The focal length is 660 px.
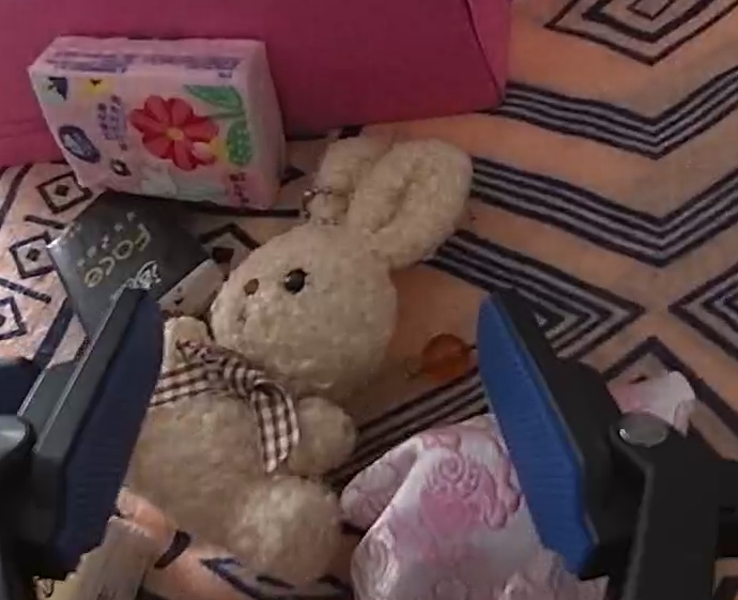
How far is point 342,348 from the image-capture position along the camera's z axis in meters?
0.144

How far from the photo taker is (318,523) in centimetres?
12.8

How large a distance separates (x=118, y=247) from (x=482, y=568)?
155 millimetres

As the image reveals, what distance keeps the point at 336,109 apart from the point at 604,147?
0.087 metres

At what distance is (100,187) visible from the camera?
21.4 cm

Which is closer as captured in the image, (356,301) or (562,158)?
(356,301)

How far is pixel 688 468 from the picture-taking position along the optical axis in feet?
0.253

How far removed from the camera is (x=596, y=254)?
6.35 inches

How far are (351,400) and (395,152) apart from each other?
66 millimetres

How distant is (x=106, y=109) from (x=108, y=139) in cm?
1.3

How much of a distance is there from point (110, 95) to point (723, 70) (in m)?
0.181

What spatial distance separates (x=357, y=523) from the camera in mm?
133

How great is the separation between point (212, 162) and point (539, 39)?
0.112 metres

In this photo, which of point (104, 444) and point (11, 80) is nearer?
point (104, 444)

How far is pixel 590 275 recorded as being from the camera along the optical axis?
0.524ft

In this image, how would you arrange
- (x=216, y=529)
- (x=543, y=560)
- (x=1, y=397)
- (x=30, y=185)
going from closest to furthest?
(x=543, y=560) → (x=216, y=529) → (x=1, y=397) → (x=30, y=185)

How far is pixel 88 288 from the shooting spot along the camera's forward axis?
8.00 inches

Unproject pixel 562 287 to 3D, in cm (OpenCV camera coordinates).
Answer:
(4.8, -0.2, 16.2)

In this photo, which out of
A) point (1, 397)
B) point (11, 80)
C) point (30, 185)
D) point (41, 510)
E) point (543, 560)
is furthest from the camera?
point (30, 185)

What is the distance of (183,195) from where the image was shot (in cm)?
20.7

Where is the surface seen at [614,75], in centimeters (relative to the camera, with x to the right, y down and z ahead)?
(7.5, -6.3, 17.9)

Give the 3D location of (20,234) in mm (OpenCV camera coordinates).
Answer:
(-156, -23, 267)

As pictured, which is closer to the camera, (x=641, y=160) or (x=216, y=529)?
(x=216, y=529)
